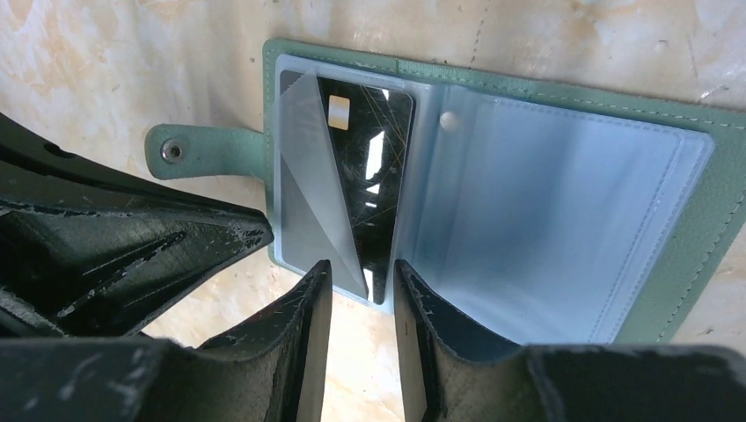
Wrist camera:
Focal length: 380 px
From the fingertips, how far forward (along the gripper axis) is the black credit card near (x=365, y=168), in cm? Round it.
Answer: Around 2 cm forward.
